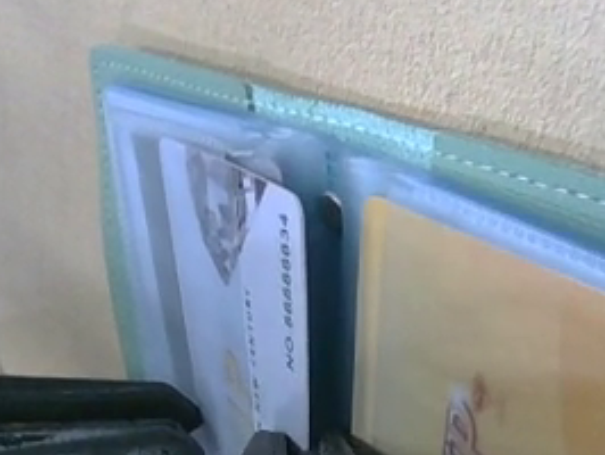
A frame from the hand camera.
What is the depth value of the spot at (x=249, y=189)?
14.4 cm
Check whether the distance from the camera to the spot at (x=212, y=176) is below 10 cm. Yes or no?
no
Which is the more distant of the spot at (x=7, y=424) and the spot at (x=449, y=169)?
the spot at (x=7, y=424)
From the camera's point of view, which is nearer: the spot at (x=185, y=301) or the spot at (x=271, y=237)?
the spot at (x=271, y=237)
